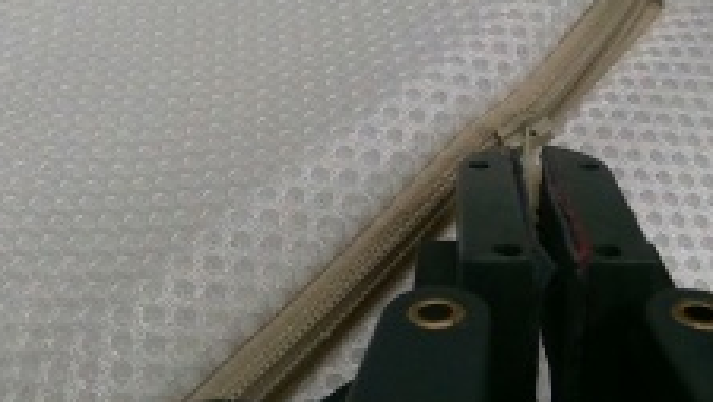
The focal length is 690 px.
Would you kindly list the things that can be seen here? There is a pale mesh fabric, a tan zipper with its slider, and a dark two-jawed gripper.
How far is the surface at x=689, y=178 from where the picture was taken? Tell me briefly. From the viewpoint of this photo, the surface at x=689, y=178 is 113 mm away.
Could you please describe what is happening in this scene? A dark gripper with two jaws is positioned at a tan zipper, with what looks like the pull tab between its jaws. The zipper runs diagonally across a pale mesh fabric covered in small round holes.
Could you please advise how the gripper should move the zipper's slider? Please hold the pull tab firmly and draw it gently along the line of the zipper.
